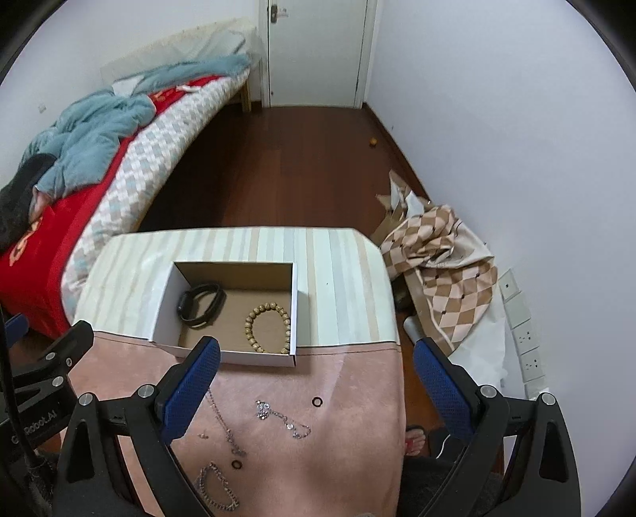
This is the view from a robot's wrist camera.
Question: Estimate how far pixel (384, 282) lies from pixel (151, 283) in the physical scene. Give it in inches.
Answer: 15.7 in

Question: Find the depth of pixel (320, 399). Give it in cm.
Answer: 28.4 cm

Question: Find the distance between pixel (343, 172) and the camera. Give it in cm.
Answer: 130.4 cm

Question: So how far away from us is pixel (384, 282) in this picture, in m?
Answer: 0.383 m

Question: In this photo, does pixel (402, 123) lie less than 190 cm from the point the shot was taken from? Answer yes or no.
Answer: yes

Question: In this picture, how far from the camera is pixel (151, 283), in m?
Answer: 0.359 m

